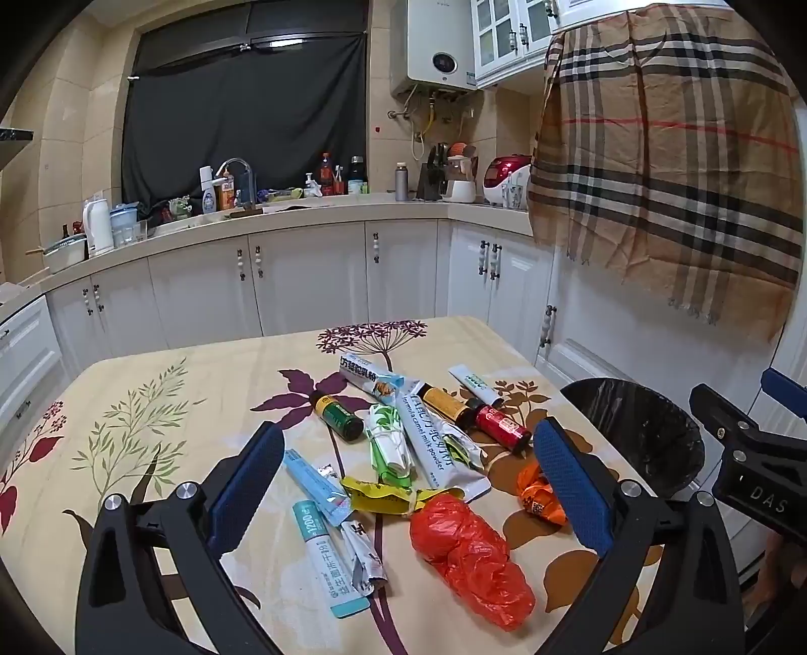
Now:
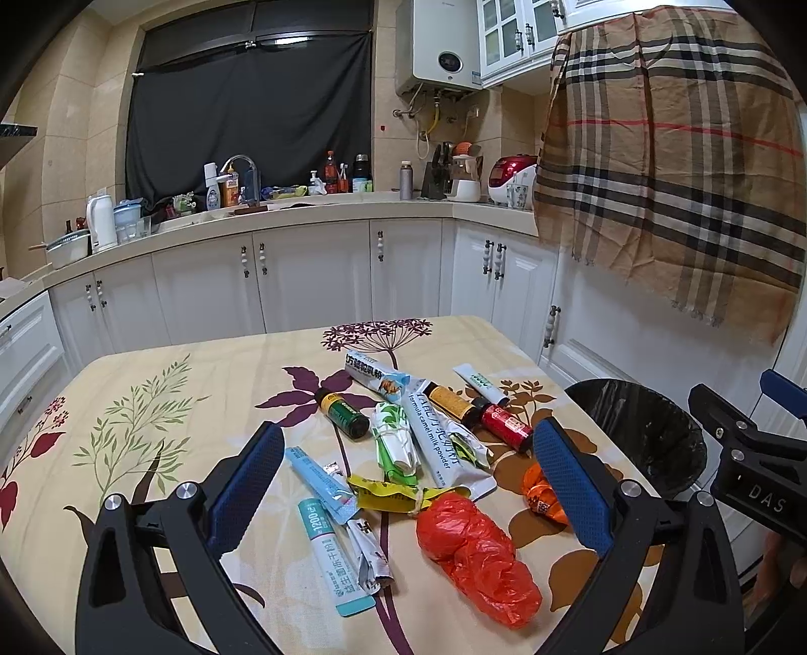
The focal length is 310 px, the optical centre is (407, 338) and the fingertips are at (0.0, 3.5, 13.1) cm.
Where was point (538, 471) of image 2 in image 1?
[533, 471]
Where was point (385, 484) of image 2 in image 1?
[378, 486]
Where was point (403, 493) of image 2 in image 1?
[397, 494]
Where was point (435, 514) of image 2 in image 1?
[428, 516]
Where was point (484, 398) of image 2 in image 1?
[479, 399]
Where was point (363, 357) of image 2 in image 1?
[357, 360]
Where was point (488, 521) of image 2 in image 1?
[481, 522]
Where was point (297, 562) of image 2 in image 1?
[292, 564]
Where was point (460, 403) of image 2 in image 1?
[454, 404]
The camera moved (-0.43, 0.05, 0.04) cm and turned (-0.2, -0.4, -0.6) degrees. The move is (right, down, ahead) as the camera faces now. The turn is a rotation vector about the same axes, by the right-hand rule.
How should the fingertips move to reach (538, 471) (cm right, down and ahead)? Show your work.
Same point in image 1: (533, 471)
Lens distortion: too large to triangulate
Depth ≈ 19.6 cm
Right of the camera ≈ 9.5 cm
Down from the camera ≈ 9.7 cm
Offset = (right, down, depth) - fingertips = (9.5, 9.7, 19.6) - (0.0, 3.5, 13.1) = (9.5, 6.2, 6.5) cm
Would the fingertips close on that exact spot? no
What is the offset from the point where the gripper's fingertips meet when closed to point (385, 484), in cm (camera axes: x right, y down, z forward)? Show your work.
Same point in image 1: (378, 486)
Lens distortion: small
With the camera's turn undone = (378, 486) rotated by (0.2, 0.4, 0.6) degrees = (379, 484)
Shift in x = 379 - 385 = -6 px, too small to triangulate
Depth ≈ 19.9 cm
Right of the camera ≈ -1.6 cm
Down from the camera ≈ 10.2 cm
Offset = (right, down, depth) - fingertips = (-1.6, 10.2, 19.9) - (0.0, 3.5, 13.1) = (-1.6, 6.7, 6.8) cm
Would the fingertips close on that exact spot? no
